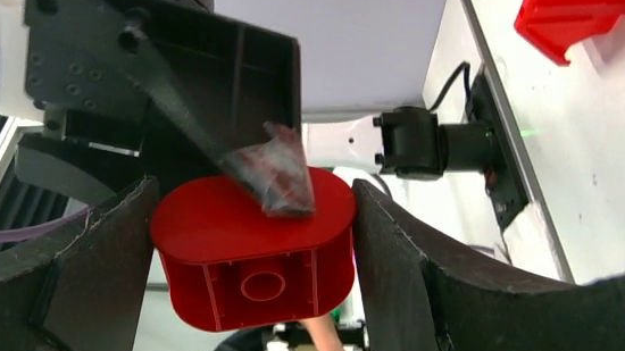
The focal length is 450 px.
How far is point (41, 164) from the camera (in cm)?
18.9
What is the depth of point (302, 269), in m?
0.13
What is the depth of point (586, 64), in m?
0.38
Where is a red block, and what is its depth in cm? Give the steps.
Position in the image: (242, 267)
Edges: (251, 197), (265, 324)
Span in the image = sqrt((265 - 251)**2 + (324 - 197)**2) = 128 px
True span ~ 3.9 cm
Depth = focal length * true span / span in the image = 450 * 3.9 / 128 = 13.7 cm
